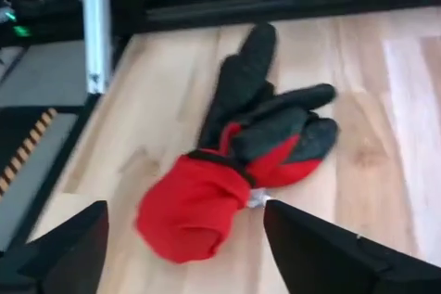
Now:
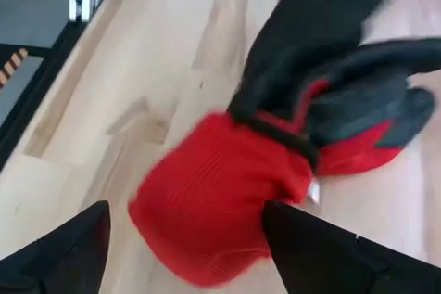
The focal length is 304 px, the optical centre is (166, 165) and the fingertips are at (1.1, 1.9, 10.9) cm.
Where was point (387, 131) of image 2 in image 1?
[293, 149]
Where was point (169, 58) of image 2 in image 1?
[160, 116]
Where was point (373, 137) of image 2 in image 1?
[284, 156]
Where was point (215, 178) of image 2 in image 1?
[184, 193]
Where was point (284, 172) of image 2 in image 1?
[225, 183]
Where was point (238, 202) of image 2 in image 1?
[201, 208]
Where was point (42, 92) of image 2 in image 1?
[69, 146]
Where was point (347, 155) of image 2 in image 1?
[269, 170]
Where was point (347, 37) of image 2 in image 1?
[252, 96]
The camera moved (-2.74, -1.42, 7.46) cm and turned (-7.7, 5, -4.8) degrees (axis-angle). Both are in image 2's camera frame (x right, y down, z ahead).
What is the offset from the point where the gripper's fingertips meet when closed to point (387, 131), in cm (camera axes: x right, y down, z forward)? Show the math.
In image 1: (293, 149)
Lens distortion: small
Without the rotation = (293, 149) rotated by (7.7, -5, 4.8) degrees = (267, 118)
Shift in x = 267 - 387 = -120 px
Pixels from centre = 267 - 166 = 101 px
Depth = (focal length * move right - pixels from centre * move ahead) / shift = (304 * (-2.74) - 101 * 7.46) / (-120) = (-832.96 - 753.46) / (-120) = -1586.42 / (-120) = 13.2 cm
Right of the camera ≈ 9.8 cm
Down from the camera ≈ -1.5 cm
Offset = (right, down, depth) - fingertips = (9.8, -1.5, 13.2) - (1.1, 1.9, 10.9) = (8.7, -3.4, 2.3) cm
Would closing now pinch that exact spot? no
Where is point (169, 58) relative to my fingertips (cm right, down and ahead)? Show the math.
In image 1: (160, 116)
Lens distortion: small
Without the rotation = (160, 116) rotated by (7.7, -5, 4.8) degrees = (139, 71)
Shift in x = 139 - 169 = -30 px
Pixels from centre = 139 - 166 = -27 px
Depth = (focal length * move right - pixels from centre * move ahead) / shift = (304 * (-2.74) - (-27) * 7.46) / (-30) = (-832.96 - (-201.42)) / (-30) = -631.54 / (-30) = 21.1 cm
Right of the camera = (x - centre x) * depth / focal length = (169 - 166) * 21.1 / 304 = 0.2 cm
Down from the camera = (y - centre y) * depth / focal length = (58 - 165) * 21.1 / 304 = -7.4 cm
Offset = (right, down, depth) - fingertips = (0.2, -7.4, 21.1) - (1.1, 1.9, 10.9) = (-0.9, -9.3, 10.2) cm
Would closing now pinch that exact spot? no
